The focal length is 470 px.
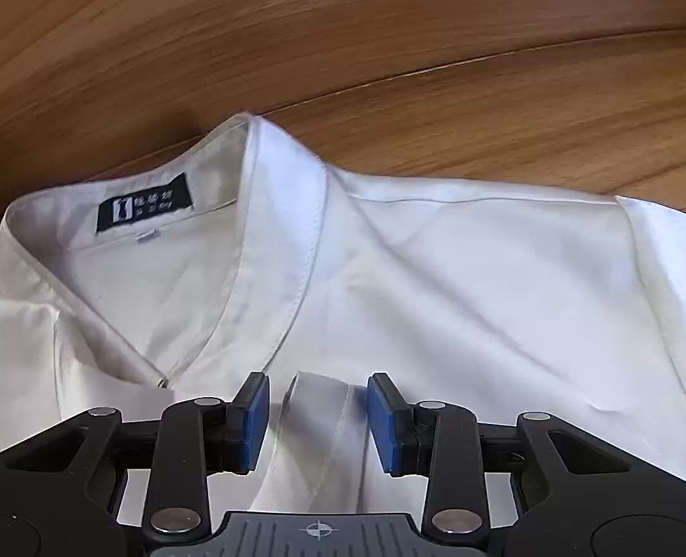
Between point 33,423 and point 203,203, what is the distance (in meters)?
0.124

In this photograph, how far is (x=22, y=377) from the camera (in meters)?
0.173

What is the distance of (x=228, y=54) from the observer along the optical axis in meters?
0.188

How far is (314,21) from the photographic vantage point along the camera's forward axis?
185 millimetres

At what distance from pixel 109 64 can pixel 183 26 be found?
3.7cm

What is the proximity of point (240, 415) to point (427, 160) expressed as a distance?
150 millimetres

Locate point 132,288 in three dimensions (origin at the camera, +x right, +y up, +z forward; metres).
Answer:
(-0.090, -0.004, 0.191)

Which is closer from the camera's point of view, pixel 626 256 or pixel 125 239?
pixel 626 256

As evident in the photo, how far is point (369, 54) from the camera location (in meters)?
0.208

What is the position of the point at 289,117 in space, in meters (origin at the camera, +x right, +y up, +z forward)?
(-0.025, 0.077, 0.220)

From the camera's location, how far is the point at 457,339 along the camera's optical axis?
0.158 metres

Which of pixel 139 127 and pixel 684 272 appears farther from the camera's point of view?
pixel 139 127

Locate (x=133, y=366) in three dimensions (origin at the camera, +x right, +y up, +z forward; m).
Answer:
(-0.082, -0.035, 0.172)

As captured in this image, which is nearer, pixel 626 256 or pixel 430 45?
pixel 626 256

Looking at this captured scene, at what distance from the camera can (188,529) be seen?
5.2 cm

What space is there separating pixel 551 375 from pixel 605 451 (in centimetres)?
8.7

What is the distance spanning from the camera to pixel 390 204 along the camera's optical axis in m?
0.183

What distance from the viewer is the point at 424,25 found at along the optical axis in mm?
200

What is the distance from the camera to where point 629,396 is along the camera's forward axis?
149mm

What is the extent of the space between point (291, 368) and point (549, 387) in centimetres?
9.0

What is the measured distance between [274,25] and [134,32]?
5.9cm
